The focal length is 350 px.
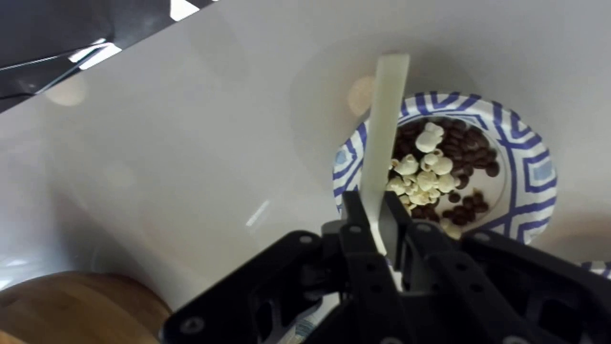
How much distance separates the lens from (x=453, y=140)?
0.254 m

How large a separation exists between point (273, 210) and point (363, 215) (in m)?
0.217

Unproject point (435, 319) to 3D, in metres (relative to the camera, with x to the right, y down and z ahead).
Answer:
(0.032, 0.036, 0.088)

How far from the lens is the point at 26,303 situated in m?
0.375

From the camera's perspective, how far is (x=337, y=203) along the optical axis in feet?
0.912

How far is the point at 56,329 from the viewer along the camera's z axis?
0.352 metres

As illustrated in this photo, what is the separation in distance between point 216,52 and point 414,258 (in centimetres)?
24.7

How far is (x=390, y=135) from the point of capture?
15.6 centimetres

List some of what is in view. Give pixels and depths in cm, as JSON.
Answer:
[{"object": "pale flat handle", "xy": [385, 115], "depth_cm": 15.1}, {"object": "blue-and-white bowl", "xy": [531, 175], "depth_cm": 22.2}]

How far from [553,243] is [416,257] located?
0.225 m

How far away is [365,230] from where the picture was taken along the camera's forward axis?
0.426ft

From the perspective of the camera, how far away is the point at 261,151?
0.325m

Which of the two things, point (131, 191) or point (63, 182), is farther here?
point (63, 182)

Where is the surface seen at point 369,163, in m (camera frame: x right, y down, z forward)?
(0.029, -0.005, 0.165)

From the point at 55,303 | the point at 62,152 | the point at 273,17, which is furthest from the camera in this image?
the point at 62,152

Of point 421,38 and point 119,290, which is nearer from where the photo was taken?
point 421,38

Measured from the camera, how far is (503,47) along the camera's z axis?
22.8 centimetres

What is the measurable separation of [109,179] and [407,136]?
0.346 meters
